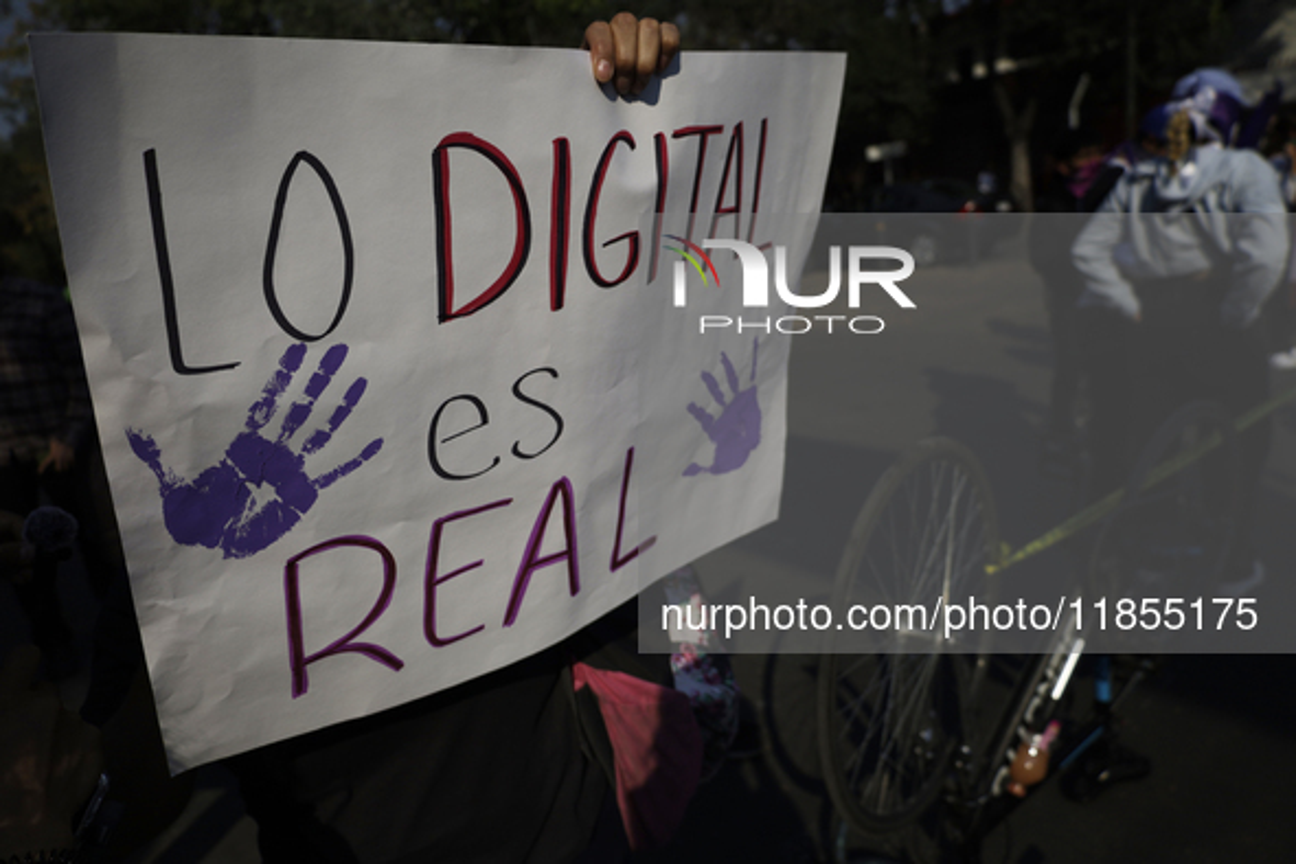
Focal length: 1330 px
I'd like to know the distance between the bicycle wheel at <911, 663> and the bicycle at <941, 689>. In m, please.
0.13 metres
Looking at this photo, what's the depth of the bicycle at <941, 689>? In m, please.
2.11 metres
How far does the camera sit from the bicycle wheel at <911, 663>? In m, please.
2.02 metres
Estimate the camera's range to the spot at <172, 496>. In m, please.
1.18 metres
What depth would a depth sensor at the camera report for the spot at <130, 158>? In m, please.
1.12 metres
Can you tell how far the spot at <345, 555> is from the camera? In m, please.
1.29 metres
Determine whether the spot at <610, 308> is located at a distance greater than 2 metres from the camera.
no
